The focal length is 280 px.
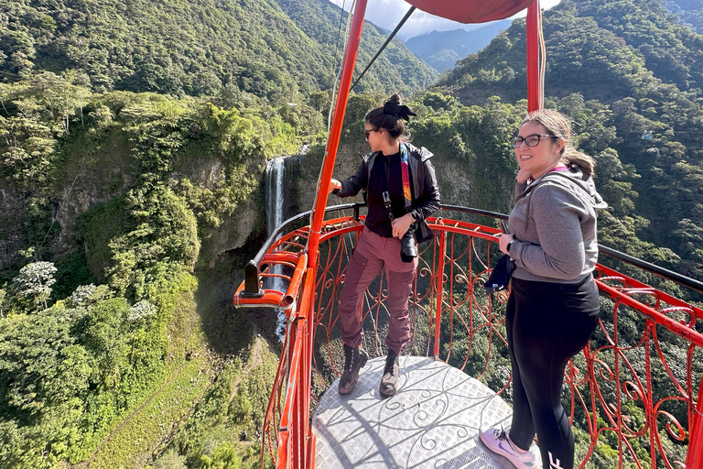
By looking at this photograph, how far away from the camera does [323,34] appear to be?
49906 millimetres

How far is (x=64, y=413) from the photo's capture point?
6.66 m

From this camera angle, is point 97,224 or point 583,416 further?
point 97,224

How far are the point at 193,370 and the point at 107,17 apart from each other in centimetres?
2750

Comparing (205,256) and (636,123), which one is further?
(636,123)

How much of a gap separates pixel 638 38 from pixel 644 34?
0.93m

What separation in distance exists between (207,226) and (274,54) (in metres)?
32.2

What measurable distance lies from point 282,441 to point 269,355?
11.6m

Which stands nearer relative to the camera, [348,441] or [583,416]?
[348,441]

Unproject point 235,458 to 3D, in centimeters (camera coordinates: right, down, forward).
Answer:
(-282, 544, 679)

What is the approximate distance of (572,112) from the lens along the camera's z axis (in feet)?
57.5

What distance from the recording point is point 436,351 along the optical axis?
245 centimetres

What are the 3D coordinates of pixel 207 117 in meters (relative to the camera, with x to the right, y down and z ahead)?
(-5.88, -4.76, 11.38)

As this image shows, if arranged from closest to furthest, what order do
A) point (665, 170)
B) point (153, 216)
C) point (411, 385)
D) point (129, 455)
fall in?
point (411, 385), point (129, 455), point (153, 216), point (665, 170)

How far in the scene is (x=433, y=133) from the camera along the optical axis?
13844 mm

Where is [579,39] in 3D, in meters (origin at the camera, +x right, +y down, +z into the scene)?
(19.14, -16.30, 23.41)

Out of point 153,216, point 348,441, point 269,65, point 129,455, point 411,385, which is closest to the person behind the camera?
point 348,441

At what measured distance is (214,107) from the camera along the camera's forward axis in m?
11.5

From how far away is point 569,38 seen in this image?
961 inches

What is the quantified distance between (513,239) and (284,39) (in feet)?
157

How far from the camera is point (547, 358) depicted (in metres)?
1.10

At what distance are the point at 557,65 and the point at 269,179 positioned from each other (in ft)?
83.3

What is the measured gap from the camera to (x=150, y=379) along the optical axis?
8.24m
